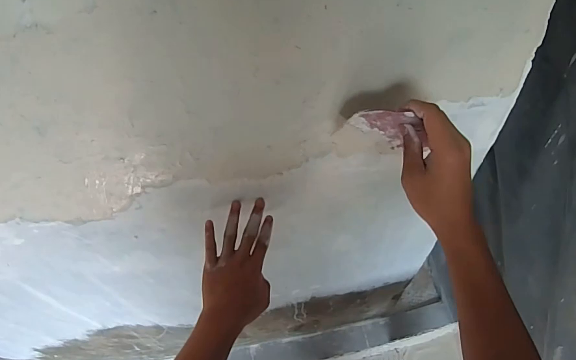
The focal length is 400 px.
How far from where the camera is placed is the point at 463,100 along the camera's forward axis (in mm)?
448

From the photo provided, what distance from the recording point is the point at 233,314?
17.84 inches

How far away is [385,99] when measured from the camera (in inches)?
16.75

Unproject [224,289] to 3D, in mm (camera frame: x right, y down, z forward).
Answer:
(-78, 133, 471)

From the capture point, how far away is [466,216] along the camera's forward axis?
347 millimetres

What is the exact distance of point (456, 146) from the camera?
1.126 ft

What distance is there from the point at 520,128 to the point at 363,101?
36.4 cm

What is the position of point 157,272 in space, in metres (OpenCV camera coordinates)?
(-0.232, 0.160, 0.665)

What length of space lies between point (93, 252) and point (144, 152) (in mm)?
250

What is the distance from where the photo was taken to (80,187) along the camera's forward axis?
44.0 cm

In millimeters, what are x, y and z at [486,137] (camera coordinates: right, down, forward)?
(287, -65, 527)

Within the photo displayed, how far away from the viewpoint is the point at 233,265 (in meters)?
0.505

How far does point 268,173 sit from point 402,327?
1.082 meters

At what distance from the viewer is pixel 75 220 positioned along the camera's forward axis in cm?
49.2

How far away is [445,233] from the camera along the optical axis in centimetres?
35.5
